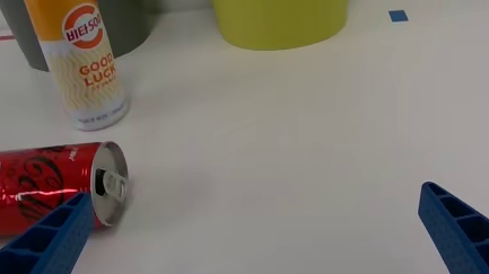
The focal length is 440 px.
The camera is 20 cm above the tabletop.
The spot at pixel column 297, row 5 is 5 cm above the tabletop.
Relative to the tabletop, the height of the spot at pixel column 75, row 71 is 6 cm.
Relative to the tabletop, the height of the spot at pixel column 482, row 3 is 0 cm.
